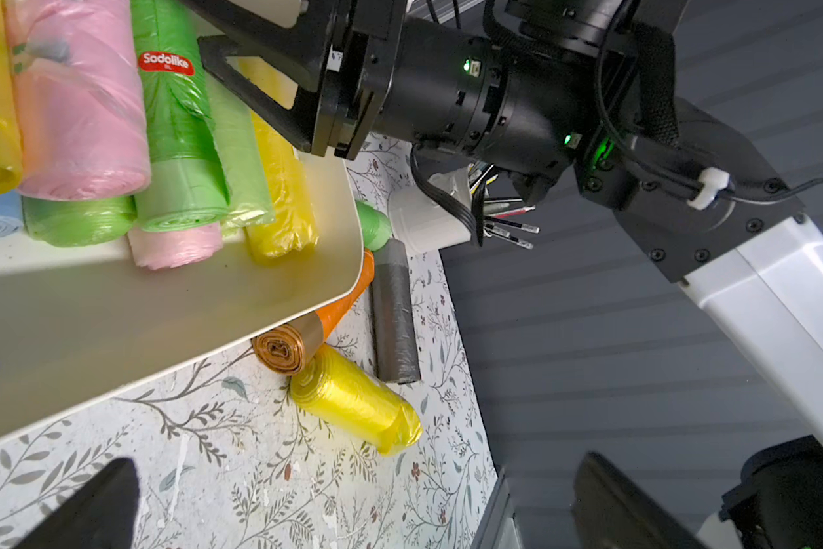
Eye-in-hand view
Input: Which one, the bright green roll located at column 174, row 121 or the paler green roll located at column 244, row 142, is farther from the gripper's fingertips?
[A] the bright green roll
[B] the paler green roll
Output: [B] the paler green roll
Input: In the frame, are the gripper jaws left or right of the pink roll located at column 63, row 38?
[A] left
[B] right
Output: [B] right
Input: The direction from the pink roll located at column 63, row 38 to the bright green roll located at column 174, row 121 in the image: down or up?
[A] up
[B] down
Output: [B] down
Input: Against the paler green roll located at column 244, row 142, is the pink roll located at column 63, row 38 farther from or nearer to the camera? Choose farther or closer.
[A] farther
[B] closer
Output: [B] closer
